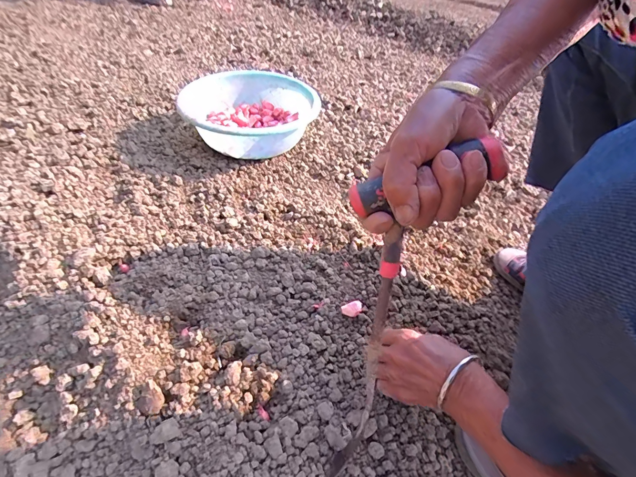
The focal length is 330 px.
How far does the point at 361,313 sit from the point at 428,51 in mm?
1679

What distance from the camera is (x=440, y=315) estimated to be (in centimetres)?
51.1

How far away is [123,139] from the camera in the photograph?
32.02 inches

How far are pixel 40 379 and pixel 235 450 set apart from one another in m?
0.284

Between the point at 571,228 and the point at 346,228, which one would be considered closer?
the point at 571,228

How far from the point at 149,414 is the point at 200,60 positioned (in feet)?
4.088

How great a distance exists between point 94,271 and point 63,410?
186mm

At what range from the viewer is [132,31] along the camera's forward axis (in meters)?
1.466

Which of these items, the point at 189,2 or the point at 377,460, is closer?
the point at 377,460

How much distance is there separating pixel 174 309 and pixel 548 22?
0.518 meters

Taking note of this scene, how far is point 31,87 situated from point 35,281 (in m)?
0.801

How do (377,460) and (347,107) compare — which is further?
(347,107)

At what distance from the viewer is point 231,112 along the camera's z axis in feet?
2.966

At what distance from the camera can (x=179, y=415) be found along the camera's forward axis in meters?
0.386

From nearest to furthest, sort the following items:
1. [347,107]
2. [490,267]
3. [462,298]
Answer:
[462,298], [490,267], [347,107]

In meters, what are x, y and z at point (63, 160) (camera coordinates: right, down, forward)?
(-0.549, -0.169, 0.721)

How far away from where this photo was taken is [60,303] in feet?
1.550

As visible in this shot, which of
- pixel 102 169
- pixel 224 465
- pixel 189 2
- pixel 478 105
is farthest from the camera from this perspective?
pixel 189 2

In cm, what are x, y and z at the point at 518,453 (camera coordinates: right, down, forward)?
(16.0, 17.1, 26.6)

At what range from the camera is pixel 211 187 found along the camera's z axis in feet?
2.252

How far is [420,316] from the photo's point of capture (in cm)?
50.8

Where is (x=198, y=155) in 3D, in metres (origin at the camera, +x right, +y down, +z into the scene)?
(-0.280, -0.194, 0.784)

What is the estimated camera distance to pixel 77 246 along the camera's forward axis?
0.540 meters
